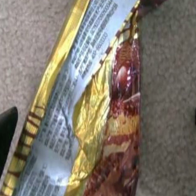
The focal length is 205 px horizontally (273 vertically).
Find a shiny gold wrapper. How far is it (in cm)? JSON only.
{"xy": [83, 127], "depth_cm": 11.7}
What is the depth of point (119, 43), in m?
0.115
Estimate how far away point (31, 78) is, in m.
0.146
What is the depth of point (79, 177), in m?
0.117
